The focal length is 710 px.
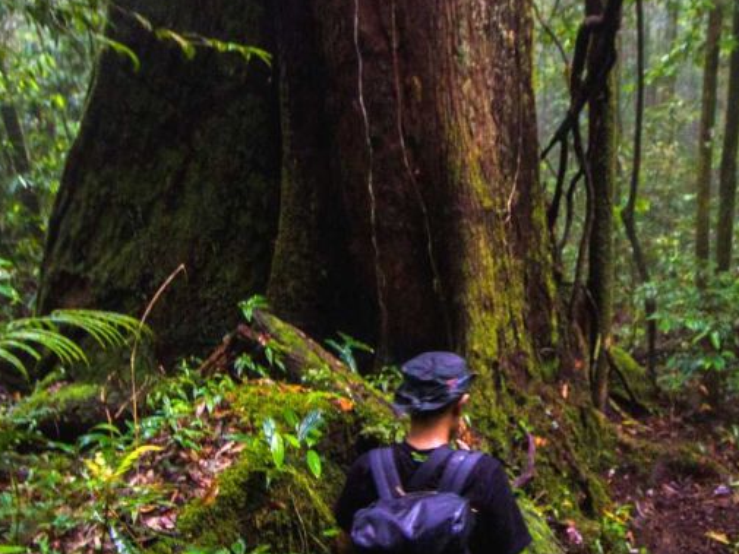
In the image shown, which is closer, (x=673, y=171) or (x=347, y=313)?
(x=347, y=313)

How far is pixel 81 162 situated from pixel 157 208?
0.83 meters

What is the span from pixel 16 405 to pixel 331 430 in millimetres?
1832

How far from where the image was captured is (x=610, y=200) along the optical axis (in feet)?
19.2

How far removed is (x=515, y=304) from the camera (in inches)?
204

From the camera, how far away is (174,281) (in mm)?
5784

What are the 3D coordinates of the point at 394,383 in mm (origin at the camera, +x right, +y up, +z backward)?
(201, -719, -4746)

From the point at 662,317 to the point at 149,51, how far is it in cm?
569

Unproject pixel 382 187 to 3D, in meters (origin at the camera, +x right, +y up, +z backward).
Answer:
(0.14, 0.57, -4.94)

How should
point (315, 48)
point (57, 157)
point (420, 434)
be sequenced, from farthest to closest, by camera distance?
point (57, 157)
point (315, 48)
point (420, 434)

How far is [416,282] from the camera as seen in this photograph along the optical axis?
196 inches

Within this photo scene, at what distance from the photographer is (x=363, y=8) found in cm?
488

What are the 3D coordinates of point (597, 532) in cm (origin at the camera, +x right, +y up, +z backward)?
(154, -173, -443)

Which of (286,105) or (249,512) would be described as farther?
(286,105)

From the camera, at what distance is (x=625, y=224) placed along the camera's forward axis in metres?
7.46

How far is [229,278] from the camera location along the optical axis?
568cm

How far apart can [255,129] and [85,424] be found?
2447 millimetres

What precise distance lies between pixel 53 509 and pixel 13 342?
76 cm

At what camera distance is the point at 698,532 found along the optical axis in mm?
5029

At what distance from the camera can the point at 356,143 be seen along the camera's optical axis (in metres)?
4.99

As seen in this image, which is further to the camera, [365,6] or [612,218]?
[612,218]

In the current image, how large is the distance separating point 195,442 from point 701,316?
240 inches

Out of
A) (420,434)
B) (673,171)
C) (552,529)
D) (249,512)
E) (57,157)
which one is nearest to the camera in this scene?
(420,434)
